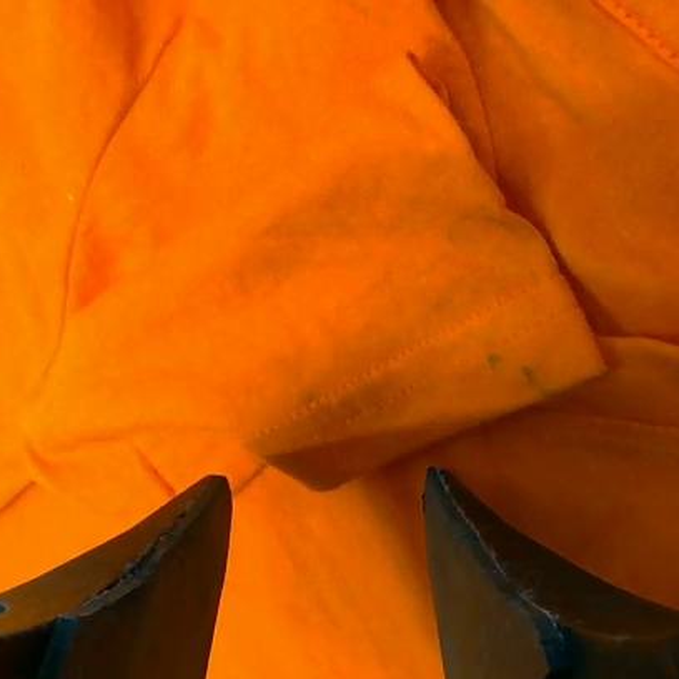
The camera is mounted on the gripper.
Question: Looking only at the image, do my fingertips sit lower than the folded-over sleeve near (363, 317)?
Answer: yes

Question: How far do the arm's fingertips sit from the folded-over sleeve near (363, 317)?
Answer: 0.040 metres

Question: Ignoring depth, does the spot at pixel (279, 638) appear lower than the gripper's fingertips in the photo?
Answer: yes

